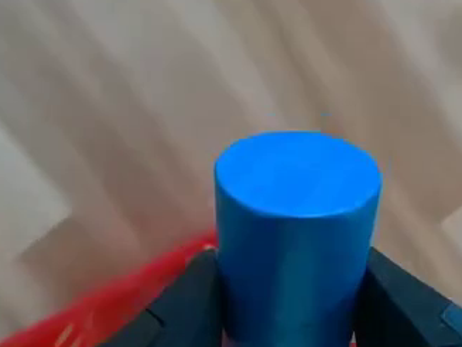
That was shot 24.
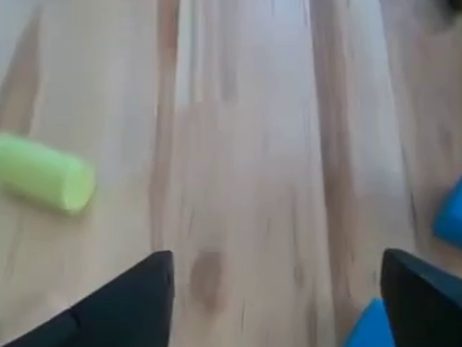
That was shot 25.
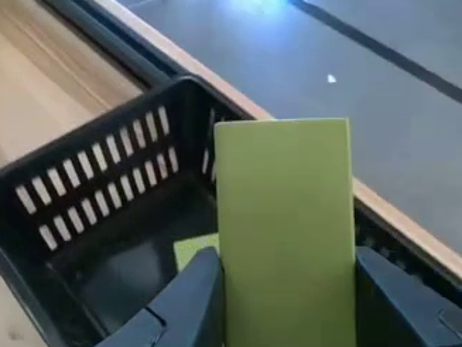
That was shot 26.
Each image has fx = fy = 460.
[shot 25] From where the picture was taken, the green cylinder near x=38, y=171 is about 25.2 cm away.
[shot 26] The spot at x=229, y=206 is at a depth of 10.1 cm.
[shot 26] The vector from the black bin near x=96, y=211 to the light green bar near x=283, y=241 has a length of 13.7 cm.
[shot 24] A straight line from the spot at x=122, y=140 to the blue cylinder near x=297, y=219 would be 14.2 cm long.
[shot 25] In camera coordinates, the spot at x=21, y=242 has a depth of 26.4 cm.
